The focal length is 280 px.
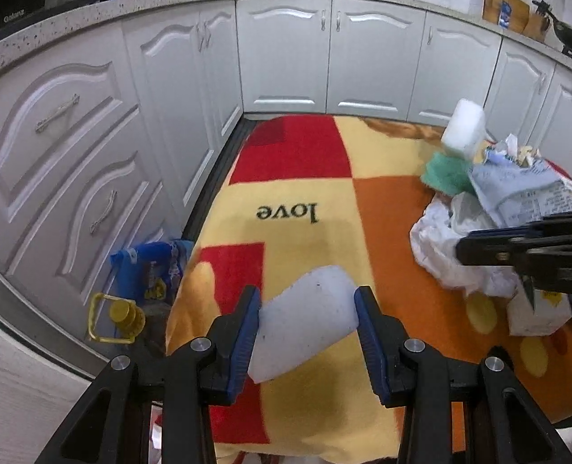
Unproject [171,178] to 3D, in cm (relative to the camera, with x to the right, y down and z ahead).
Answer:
(-32.6, -14.9, 72.1)

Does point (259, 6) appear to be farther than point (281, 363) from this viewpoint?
Yes

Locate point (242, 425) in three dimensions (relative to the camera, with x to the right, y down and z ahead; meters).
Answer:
(-0.028, 0.113, 0.132)

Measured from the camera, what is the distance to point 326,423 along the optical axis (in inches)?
5.10

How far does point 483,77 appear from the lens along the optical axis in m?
1.027

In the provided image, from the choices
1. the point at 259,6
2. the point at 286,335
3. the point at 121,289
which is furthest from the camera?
the point at 259,6

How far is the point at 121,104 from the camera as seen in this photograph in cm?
44.7

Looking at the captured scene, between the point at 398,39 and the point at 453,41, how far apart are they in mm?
299

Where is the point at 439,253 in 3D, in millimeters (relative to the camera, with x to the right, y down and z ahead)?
(114, 17, 183)

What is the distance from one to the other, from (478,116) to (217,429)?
34.1cm

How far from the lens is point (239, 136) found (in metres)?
1.309

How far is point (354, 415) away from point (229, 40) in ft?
4.396

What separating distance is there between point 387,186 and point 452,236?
0.323 ft

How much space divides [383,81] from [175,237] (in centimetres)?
121.2

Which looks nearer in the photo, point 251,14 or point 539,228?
point 539,228

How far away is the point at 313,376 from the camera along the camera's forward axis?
0.150 metres

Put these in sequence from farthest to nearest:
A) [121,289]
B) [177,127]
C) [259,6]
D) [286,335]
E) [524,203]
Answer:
[259,6]
[177,127]
[121,289]
[524,203]
[286,335]

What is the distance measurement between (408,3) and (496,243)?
133.9 cm

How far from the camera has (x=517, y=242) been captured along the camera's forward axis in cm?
11.7

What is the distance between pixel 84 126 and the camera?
358 millimetres

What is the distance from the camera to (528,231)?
13.4 cm

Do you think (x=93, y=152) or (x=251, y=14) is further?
(x=251, y=14)

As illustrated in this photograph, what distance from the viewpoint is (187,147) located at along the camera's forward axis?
2.661ft
